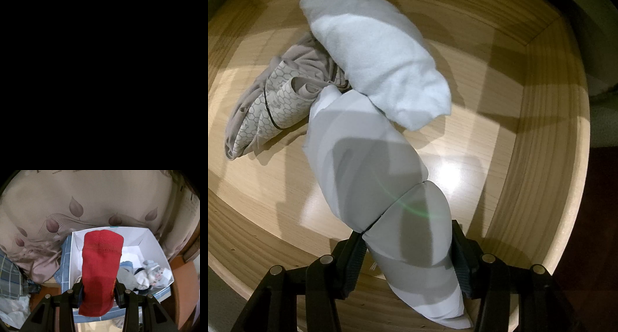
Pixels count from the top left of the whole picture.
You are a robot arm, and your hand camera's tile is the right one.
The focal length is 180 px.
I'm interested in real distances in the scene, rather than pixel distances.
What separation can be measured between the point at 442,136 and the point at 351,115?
0.066 metres

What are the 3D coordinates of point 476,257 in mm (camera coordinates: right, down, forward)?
(31, 43, 74)

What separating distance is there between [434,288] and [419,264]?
0.069 ft

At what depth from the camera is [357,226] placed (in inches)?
3.33

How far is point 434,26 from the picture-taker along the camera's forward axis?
4.88 inches

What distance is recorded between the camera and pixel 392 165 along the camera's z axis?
3.34 inches

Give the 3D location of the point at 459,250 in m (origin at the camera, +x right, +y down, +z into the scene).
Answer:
(0.024, 0.042, 0.081)

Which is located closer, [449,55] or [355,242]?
[355,242]

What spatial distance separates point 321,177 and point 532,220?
0.118 m

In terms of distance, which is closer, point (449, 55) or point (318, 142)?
point (318, 142)

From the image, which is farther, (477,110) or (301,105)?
(477,110)

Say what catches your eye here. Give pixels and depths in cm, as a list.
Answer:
- rolled light grey underwear (376, 170): 8.3 cm
- wooden drawer (535, 155): 9.8 cm
- pale blue roll (378, 57): 6.8 cm

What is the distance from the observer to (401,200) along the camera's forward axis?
8.6 centimetres

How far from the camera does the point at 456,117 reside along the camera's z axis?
0.125m

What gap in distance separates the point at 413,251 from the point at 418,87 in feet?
0.259

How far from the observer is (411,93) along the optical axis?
3.07 inches

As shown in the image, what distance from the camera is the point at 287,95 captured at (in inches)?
3.08

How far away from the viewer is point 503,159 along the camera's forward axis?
12.8cm
